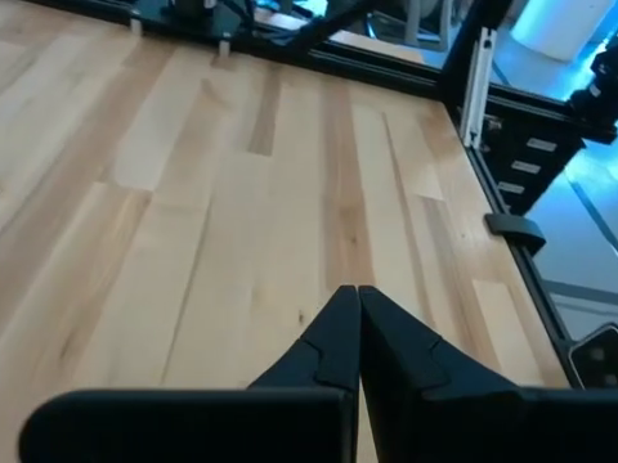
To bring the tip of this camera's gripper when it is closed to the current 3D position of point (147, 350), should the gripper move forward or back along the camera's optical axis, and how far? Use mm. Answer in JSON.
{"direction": "forward", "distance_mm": 136}

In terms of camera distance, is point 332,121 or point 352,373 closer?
point 352,373

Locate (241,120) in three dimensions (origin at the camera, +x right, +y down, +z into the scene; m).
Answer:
(-0.072, -0.118, 0.446)

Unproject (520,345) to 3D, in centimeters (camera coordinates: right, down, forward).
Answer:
(16.2, 8.7, 31.3)

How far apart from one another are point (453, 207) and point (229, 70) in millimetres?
319

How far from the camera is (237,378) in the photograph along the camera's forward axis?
0.806 ft

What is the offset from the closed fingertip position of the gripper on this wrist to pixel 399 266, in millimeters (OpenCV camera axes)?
(62, 9, 235)

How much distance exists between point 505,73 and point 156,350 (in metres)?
3.879

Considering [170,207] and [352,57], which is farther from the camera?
[352,57]

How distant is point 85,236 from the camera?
29.4 centimetres

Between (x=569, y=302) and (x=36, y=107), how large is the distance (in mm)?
1938

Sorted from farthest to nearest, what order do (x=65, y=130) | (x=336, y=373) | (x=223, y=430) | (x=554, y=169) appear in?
1. (x=554, y=169)
2. (x=65, y=130)
3. (x=336, y=373)
4. (x=223, y=430)

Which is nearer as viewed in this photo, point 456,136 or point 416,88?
point 456,136

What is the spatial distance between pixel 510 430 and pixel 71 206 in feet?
1.104

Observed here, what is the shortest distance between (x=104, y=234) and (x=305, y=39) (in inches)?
15.44

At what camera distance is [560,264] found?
1.892m

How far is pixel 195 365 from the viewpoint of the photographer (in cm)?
24.5

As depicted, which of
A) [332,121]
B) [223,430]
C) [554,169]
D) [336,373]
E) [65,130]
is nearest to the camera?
[223,430]

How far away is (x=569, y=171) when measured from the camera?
2597 millimetres

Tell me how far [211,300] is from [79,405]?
251 mm

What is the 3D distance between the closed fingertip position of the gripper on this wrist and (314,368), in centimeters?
4.7

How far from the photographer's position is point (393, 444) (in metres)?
0.073

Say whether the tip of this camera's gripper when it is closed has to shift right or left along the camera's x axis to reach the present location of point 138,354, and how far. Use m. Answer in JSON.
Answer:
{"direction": "left", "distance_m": 0.112}

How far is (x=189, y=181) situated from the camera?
1.176ft

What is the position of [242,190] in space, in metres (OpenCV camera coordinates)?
(-0.057, -0.035, 0.366)

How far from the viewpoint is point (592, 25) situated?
386.7 centimetres

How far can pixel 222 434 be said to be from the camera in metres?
0.036
